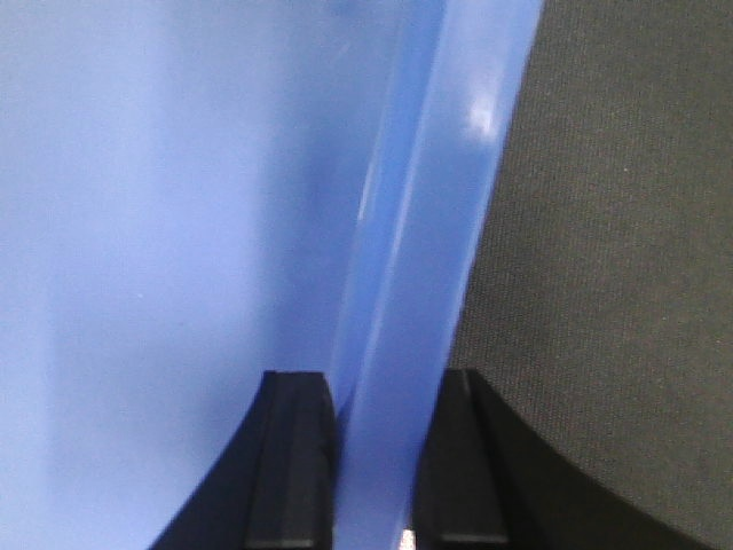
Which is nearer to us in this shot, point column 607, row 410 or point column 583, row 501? Point column 583, row 501.
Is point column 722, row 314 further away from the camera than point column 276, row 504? Yes.
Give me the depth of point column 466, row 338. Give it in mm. Around 287 mm.
